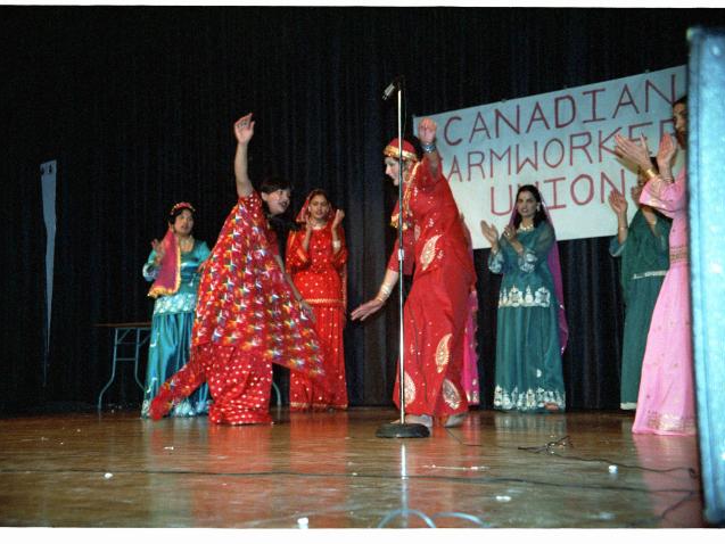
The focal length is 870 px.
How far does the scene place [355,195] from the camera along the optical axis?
7047 millimetres

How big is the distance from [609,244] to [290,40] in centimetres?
326

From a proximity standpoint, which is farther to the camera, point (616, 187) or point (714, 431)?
point (616, 187)

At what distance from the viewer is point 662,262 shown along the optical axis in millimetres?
4941

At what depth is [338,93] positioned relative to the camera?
714cm

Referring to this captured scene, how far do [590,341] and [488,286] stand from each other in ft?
2.90

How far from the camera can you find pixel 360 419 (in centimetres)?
516

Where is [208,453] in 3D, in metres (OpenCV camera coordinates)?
(-0.53, 0.63, 3.01)

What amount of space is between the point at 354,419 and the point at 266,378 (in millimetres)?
734

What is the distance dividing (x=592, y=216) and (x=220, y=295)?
2.53m

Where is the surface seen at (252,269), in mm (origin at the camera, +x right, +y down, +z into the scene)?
(-607, -16, 4807)

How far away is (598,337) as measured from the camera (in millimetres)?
5831

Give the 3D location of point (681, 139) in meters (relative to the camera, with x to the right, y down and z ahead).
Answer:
(1.36, -0.57, 3.75)

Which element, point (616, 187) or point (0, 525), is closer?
point (0, 525)

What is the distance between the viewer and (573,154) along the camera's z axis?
5815 mm

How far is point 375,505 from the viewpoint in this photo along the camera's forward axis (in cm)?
179

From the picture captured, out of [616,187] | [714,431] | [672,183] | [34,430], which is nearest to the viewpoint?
[714,431]

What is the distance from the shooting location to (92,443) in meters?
3.61

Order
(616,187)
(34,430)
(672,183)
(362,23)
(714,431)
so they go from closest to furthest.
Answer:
(714,431) < (672,183) < (34,430) < (616,187) < (362,23)

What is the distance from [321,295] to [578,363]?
6.44 feet

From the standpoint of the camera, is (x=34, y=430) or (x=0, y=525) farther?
(x=34, y=430)

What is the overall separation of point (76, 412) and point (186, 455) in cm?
408

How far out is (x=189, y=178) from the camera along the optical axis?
309 inches
